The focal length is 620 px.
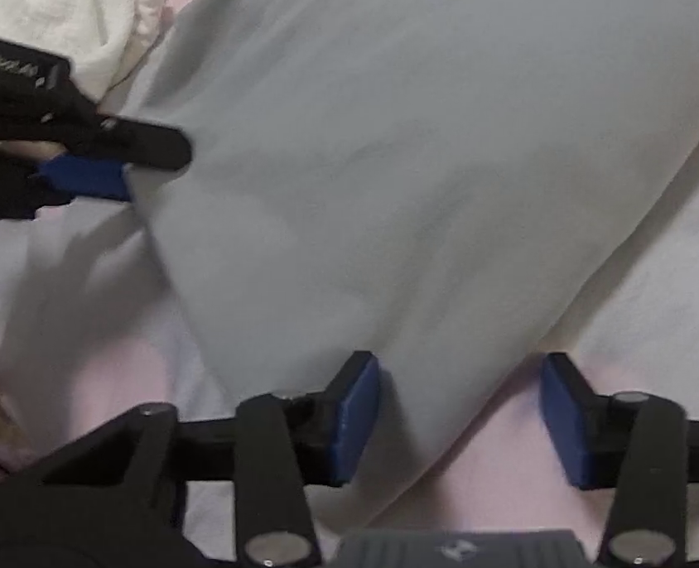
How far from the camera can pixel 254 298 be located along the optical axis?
19.4 centimetres

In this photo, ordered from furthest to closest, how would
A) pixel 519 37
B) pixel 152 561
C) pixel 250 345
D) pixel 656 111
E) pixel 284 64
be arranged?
pixel 284 64 → pixel 250 345 → pixel 519 37 → pixel 656 111 → pixel 152 561

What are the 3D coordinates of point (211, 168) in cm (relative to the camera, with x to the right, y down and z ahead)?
(-5.2, -4.2, 22.3)

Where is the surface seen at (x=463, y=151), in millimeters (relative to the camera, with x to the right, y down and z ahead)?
(30, -35, 160)

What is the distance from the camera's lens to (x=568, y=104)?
145 millimetres

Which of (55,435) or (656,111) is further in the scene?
(55,435)

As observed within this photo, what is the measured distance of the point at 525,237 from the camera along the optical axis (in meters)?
0.146

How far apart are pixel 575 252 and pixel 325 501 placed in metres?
0.088

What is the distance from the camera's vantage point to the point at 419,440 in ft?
0.470

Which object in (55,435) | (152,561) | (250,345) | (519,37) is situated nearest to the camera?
(152,561)

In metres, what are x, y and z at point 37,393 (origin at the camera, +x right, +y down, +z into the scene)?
(-0.159, 0.057, 0.279)

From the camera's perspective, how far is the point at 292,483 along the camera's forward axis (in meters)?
0.073

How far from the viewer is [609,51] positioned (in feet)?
0.471

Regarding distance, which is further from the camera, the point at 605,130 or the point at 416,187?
the point at 416,187

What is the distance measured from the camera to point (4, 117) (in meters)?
0.198

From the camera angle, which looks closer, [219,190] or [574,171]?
[574,171]

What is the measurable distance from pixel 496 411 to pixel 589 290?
37 mm

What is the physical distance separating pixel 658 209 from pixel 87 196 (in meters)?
0.225

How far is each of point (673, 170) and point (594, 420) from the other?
0.270 feet

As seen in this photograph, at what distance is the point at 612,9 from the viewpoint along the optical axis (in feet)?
0.480

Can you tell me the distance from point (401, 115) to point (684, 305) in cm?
9.8

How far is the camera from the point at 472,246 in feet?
0.497
